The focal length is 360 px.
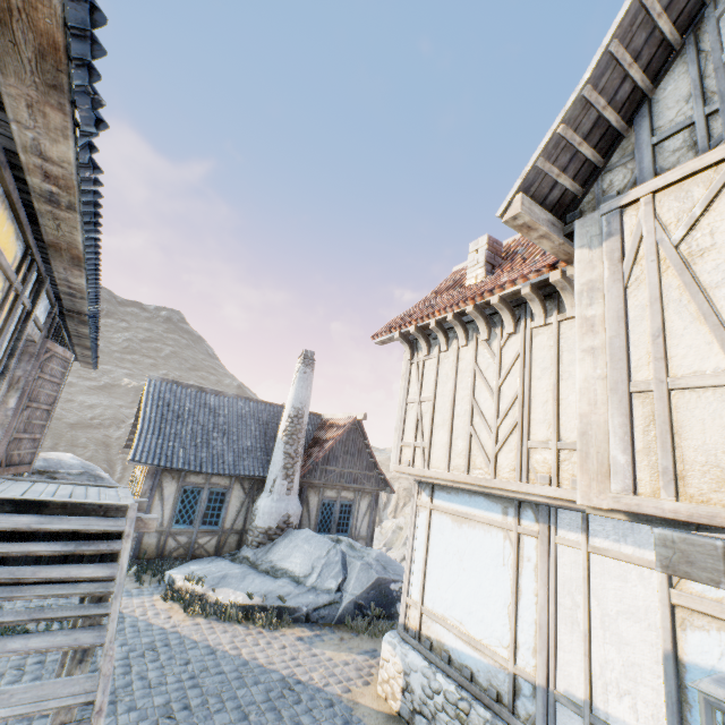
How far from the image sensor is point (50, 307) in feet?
19.8

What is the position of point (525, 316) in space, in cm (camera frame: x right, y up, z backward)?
(256, 72, -570)

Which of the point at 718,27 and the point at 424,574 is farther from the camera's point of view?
the point at 424,574

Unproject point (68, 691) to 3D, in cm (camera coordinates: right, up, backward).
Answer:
(-256, -287, -316)

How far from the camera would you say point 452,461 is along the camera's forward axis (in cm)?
625

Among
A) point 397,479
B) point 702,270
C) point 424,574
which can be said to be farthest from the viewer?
point 397,479

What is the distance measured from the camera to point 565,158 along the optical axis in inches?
157

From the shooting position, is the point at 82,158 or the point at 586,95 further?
the point at 586,95

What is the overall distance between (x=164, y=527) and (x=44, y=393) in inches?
292

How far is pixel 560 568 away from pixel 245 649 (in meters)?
6.62

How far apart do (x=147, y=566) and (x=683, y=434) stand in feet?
43.0

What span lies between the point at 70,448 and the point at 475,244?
4658cm

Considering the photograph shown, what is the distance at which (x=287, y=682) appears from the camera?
671cm

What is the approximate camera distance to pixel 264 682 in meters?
6.61

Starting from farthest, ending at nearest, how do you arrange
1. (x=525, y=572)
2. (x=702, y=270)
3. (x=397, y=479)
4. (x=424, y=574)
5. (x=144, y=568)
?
(x=397, y=479) > (x=144, y=568) > (x=424, y=574) > (x=525, y=572) > (x=702, y=270)

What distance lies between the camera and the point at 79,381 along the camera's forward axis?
5800 centimetres

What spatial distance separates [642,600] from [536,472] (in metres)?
1.65

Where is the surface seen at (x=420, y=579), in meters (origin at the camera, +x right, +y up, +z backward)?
(1.12, -4.15, -6.94)

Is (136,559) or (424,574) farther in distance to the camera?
(136,559)

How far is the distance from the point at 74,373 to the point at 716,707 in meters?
76.8

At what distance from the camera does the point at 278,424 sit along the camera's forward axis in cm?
1589

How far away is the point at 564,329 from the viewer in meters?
5.10

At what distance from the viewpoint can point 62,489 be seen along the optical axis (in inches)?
212
